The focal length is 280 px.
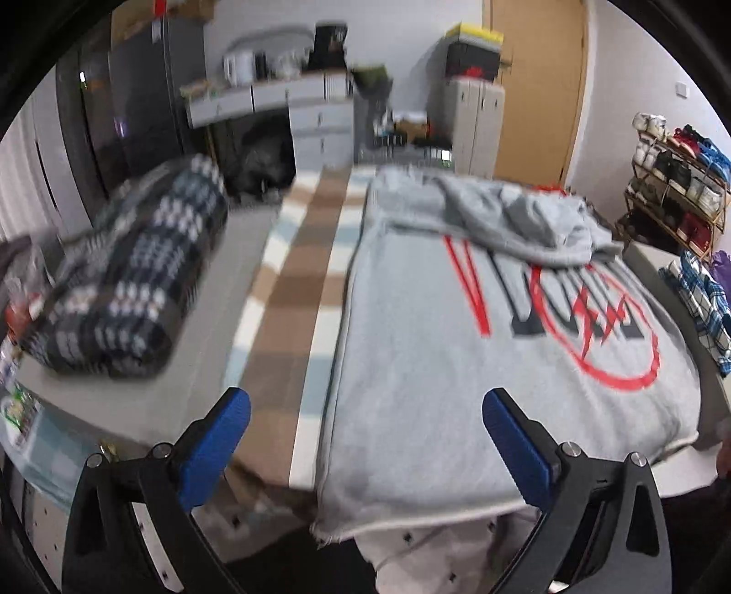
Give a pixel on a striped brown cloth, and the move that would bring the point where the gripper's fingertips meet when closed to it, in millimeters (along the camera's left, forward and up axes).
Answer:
[292, 292], offset (74, 152, 56)

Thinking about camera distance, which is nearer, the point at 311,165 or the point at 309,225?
the point at 309,225

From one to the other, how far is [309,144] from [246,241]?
1166 millimetres

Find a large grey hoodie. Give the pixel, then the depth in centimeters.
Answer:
(434,365), 23.1 centimeters

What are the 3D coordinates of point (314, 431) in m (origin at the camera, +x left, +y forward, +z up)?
(0.036, 0.191, -0.087)

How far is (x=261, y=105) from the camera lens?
102.0cm

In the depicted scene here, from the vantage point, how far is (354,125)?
3.518 feet

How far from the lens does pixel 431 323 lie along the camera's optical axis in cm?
26.3

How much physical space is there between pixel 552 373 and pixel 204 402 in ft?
1.017

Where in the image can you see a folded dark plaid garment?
(131, 283)

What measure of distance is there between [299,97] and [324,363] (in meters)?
1.365

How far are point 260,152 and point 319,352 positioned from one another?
145.3 cm

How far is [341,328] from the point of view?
25.6cm

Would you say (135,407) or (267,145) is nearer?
(135,407)

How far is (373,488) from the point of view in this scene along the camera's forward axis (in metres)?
0.153

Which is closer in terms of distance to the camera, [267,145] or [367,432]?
[367,432]

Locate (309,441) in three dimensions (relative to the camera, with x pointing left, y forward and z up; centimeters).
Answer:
(4.0, 18.5, -9.3)

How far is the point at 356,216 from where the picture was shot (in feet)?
1.256

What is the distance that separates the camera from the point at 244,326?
0.815 ft

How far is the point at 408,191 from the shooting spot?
17.28 inches
